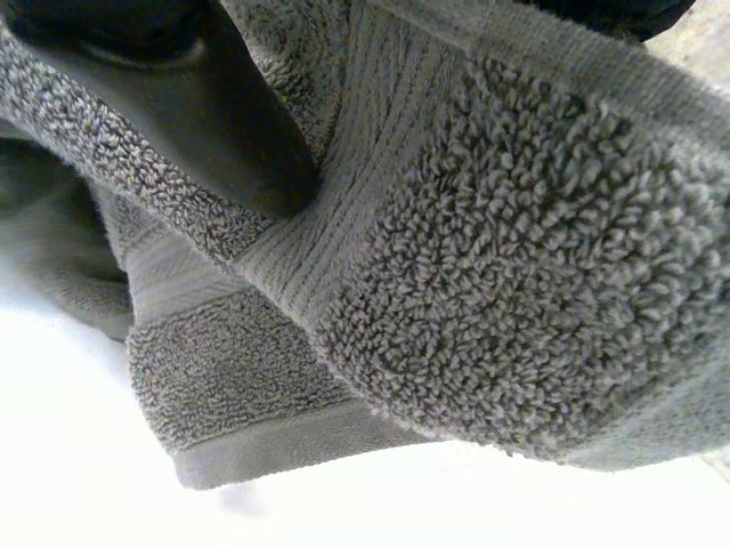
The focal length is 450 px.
The image puts the point at 605,489 at a depth of 44.0 centimeters.
Looking through the camera, the point at 618,485 is about 45.4 centimeters away.
From the point at 605,489 to the point at 618,485 it is 2.7 centimeters.
